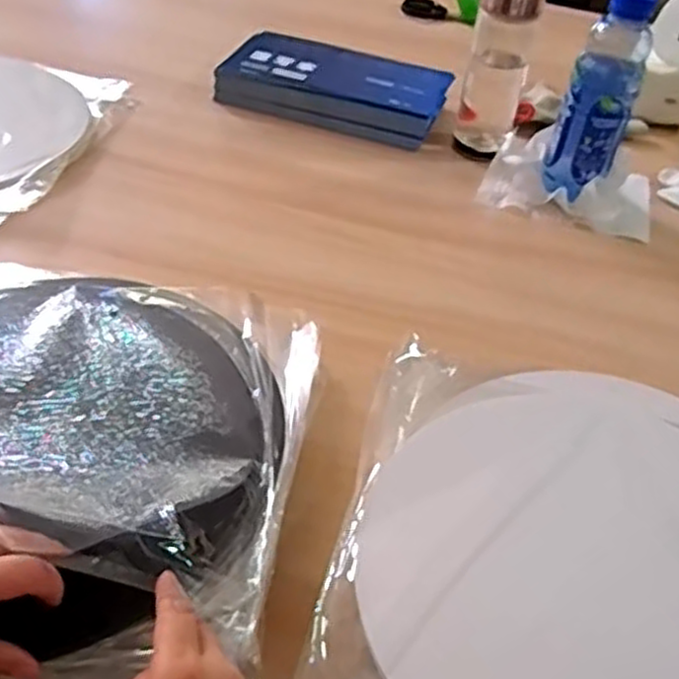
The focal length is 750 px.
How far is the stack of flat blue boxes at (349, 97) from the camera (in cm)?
92.5
